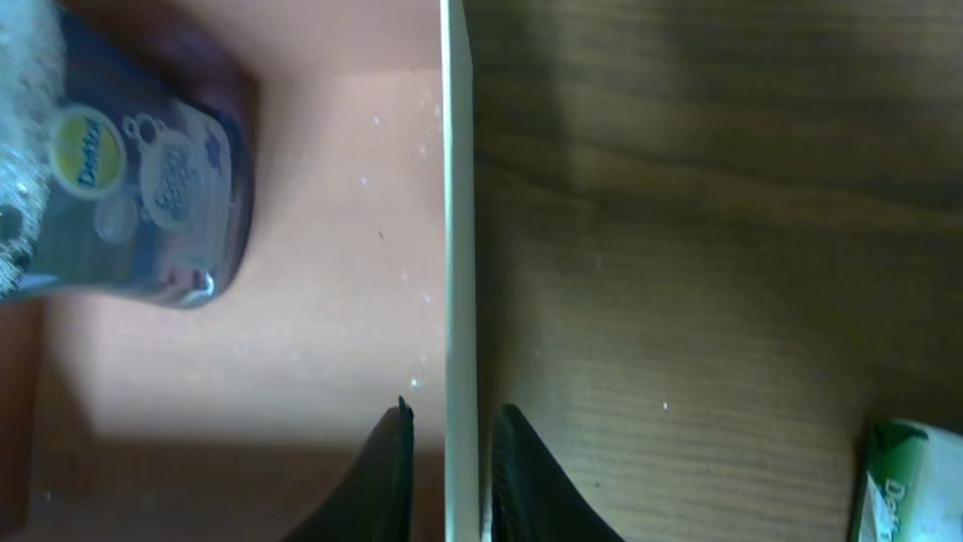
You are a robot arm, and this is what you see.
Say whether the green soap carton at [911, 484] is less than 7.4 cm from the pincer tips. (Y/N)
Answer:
N
